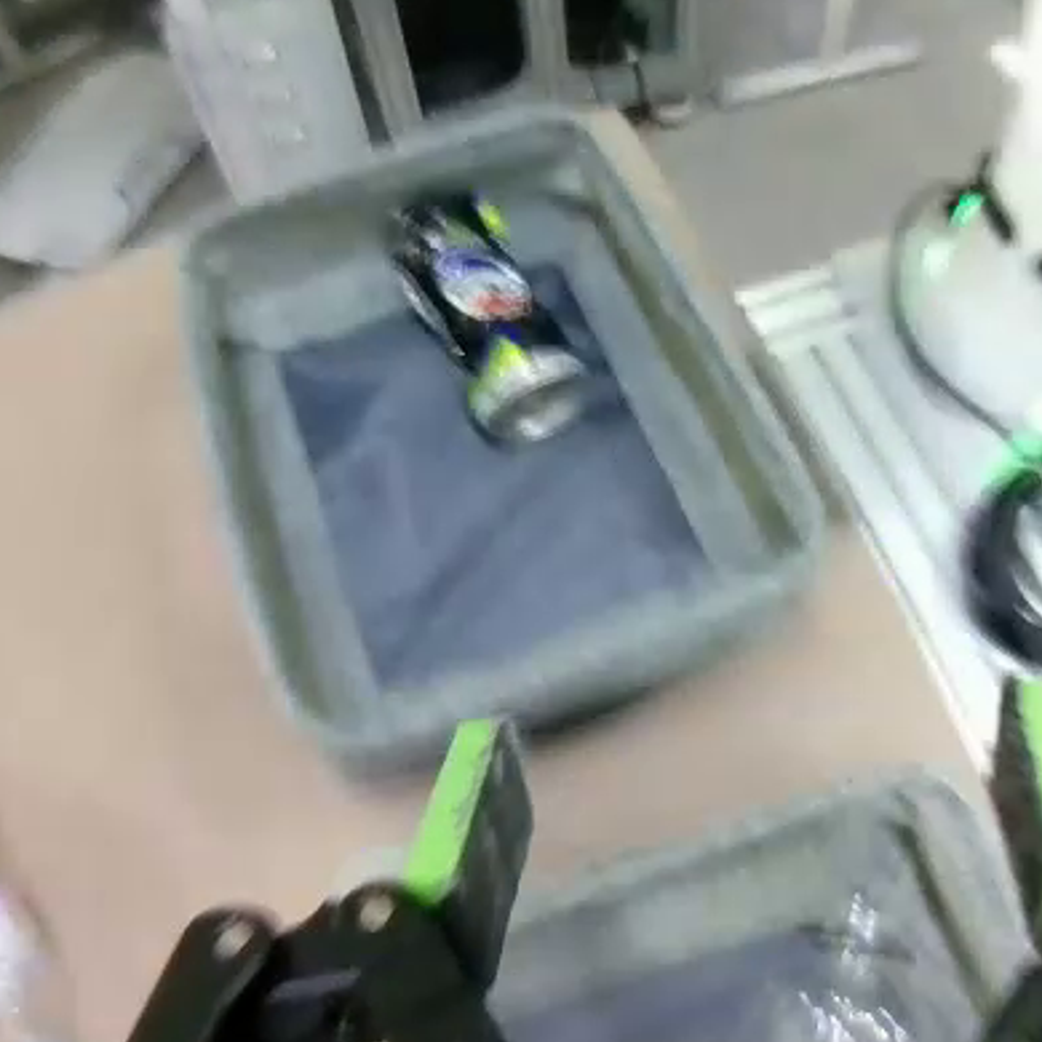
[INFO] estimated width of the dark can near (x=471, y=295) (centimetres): 4.8
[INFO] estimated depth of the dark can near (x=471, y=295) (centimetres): 45.6
